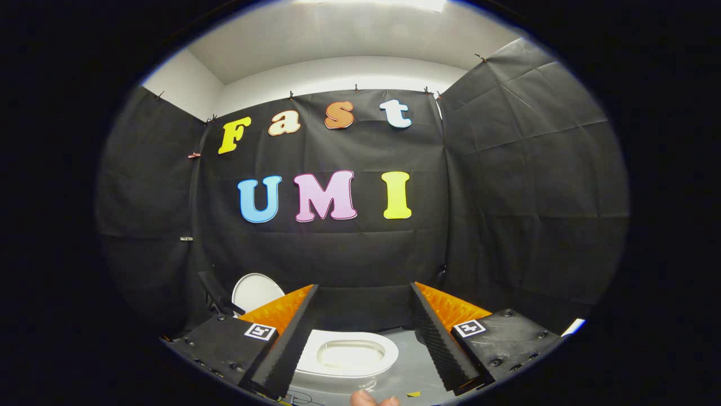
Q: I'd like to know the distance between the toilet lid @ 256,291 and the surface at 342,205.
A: 698 mm
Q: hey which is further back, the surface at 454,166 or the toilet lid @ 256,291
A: The surface at 454,166, it's more distant.
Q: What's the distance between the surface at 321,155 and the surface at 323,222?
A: Close to 454 mm.
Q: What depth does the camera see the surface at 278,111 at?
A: The depth is 1032 mm.
